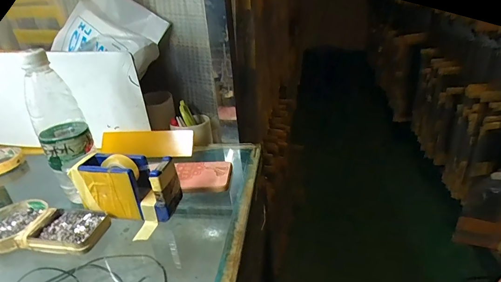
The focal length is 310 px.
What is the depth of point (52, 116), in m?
0.410
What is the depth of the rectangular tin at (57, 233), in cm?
40.9
